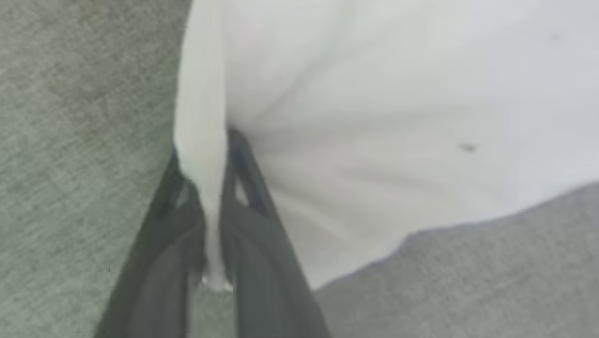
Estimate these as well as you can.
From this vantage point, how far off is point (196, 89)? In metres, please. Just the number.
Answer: 0.087
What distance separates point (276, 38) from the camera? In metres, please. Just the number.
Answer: 0.090
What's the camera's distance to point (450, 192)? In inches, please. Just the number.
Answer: 4.4
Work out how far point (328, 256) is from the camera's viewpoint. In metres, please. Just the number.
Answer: 0.109
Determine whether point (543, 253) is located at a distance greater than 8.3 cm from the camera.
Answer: yes
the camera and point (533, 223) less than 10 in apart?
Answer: yes
